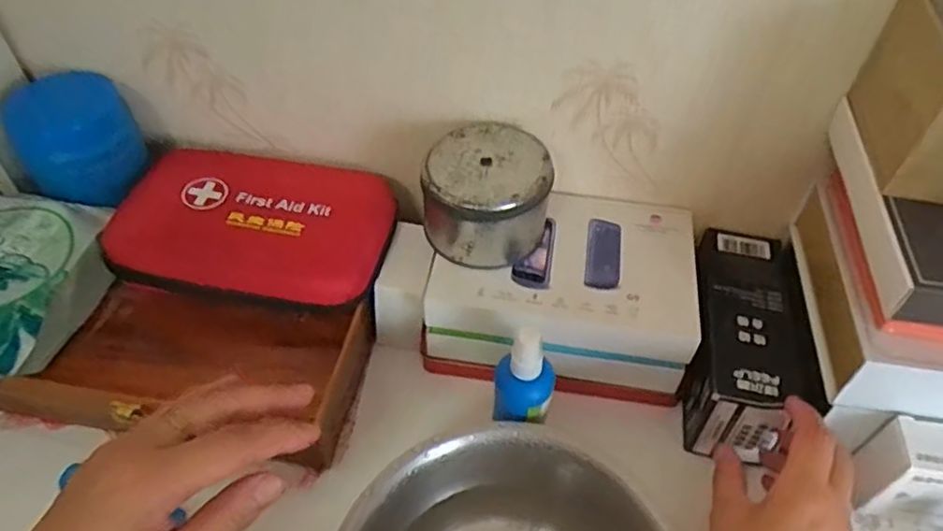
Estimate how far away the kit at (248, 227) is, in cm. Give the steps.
Opposite edges: (117, 208), (387, 247)
True span ≈ 21.8 cm
Span in pixels = √((387 − 117)² + (247 − 208)²) = 273 px
Focal length ≈ 640 px
Depth = focal length × true span / span in pixels = 640 × 21.8 / 273 = 51.1 cm
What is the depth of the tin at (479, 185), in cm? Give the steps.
Opposite edges: (486, 120), (486, 268)
True span ≈ 11.0 cm
Span in pixels = 268 − 120 = 148 px
Depth = focal length × true span / span in pixels = 640 × 11.0 / 148 = 47.6 cm
